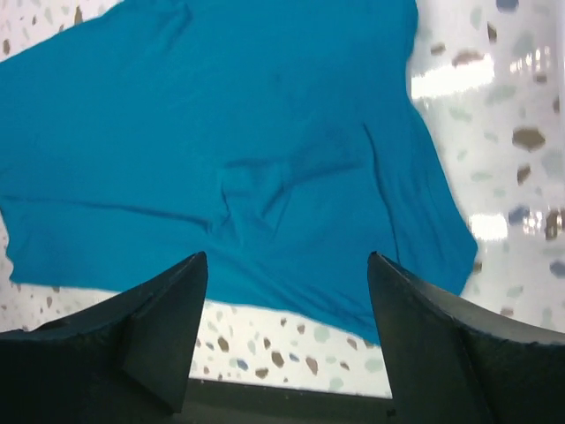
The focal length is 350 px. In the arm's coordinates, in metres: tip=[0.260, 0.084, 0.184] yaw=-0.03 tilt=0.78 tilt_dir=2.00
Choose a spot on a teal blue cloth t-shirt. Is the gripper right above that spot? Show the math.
Teal blue cloth t-shirt: pixel (250, 132)
Going straight down, the gripper lands at: (367, 203)
Error right in the image: about -0.112 m
Error up in the image: about 0.062 m
Image right, in the arm's axes = (cos(yaw), sin(yaw)) = (cos(-0.03), sin(-0.03)) = (1.000, -0.030)
Image up, in the arm's axes = (-sin(yaw), cos(yaw)) = (0.030, 1.000)
Move = error right * image right + error up * image up = -0.112 * (1.000, -0.030) + 0.062 * (0.030, 1.000) = (-0.110, 0.065) m
Target = tip + move = (0.260, 0.084) + (-0.110, 0.065) = (0.150, 0.149) m
Distance to move = sqrt((-0.110)^2 + 0.065^2) = 0.128 m
Lined up (within 0.02 m)? 0.128 >= 0.02, so no
